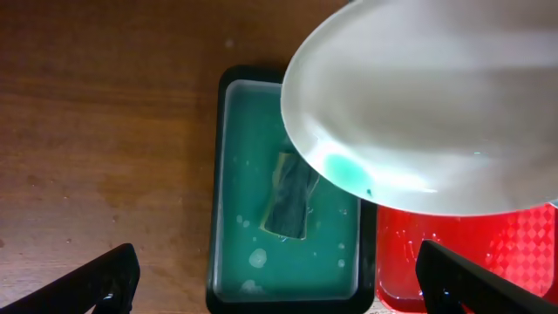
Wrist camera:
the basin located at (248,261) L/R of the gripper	Left
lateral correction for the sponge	Right
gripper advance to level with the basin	16.9 cm
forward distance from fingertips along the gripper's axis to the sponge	20.6 cm
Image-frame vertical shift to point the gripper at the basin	Down
